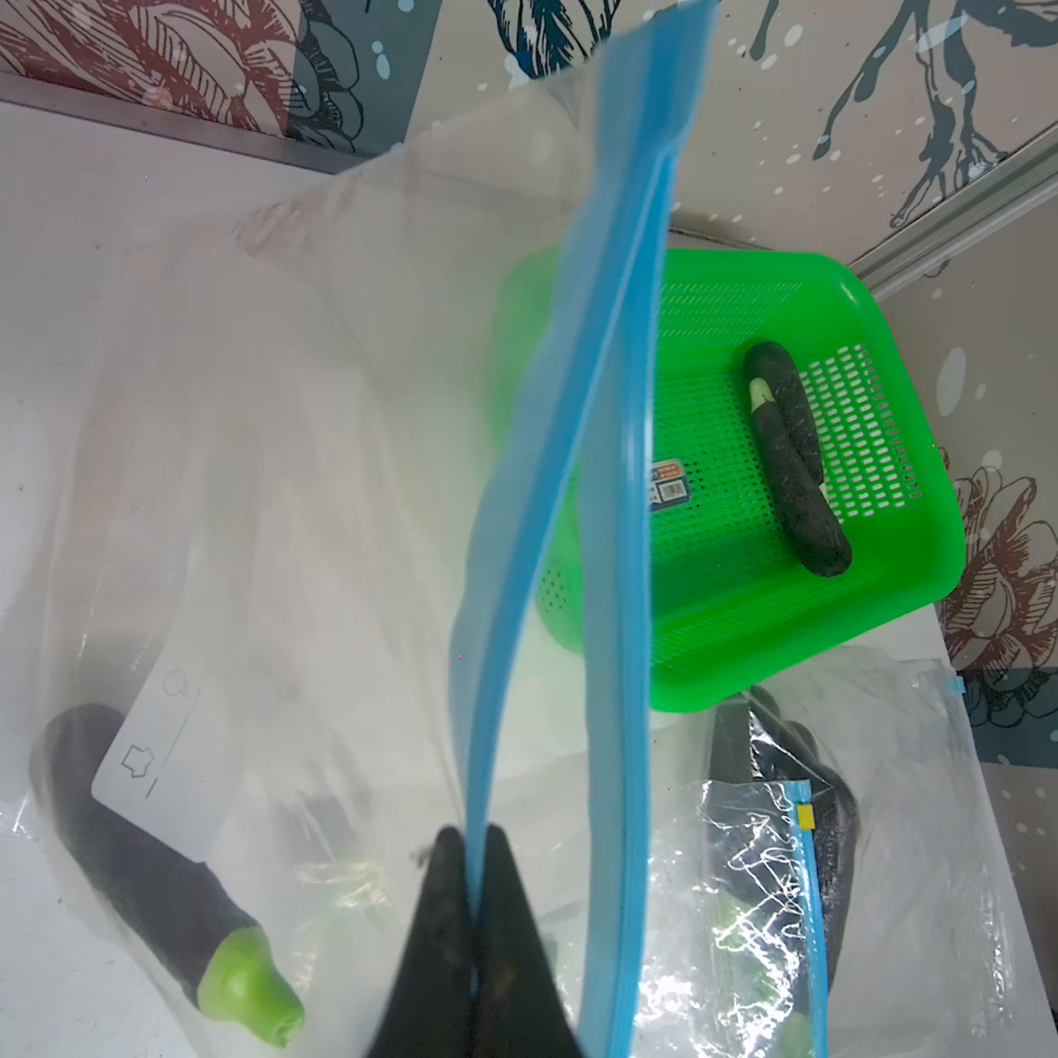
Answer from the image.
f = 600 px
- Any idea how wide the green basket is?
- 20.3 cm
